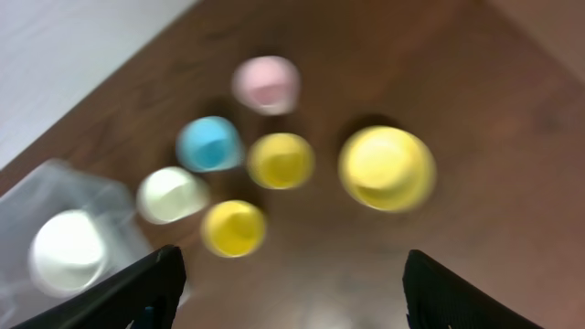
<question>For my lab report, what is the width of the yellow bowl at (387, 163) in cm?</question>
<answer>about 14.6 cm</answer>
